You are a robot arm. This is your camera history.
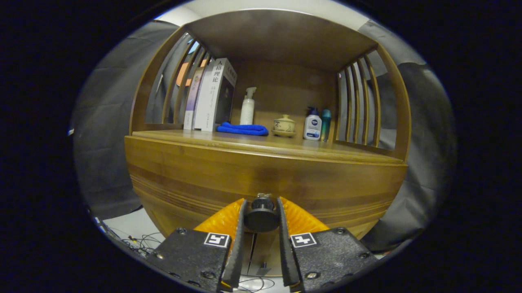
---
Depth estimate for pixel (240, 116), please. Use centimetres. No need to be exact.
48
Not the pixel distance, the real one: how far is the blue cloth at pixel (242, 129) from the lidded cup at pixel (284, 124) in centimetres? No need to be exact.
14
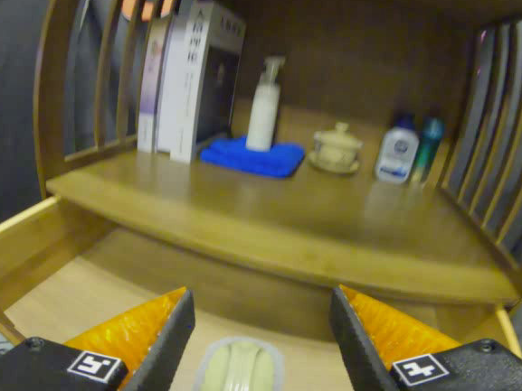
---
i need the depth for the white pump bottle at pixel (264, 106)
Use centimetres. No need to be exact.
47
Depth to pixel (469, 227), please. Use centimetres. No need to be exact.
32
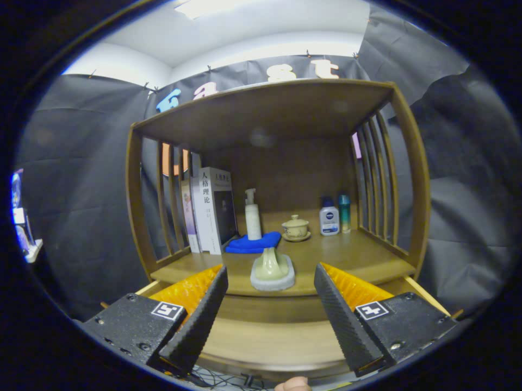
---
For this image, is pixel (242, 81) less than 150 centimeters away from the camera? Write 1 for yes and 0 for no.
1
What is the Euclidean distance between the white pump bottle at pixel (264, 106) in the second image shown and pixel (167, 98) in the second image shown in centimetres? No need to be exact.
16
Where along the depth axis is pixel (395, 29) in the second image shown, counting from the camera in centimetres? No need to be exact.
39
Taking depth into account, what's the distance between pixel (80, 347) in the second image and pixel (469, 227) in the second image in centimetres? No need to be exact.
43
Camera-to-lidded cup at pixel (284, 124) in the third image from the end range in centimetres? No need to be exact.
41
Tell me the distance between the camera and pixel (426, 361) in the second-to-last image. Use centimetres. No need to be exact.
6
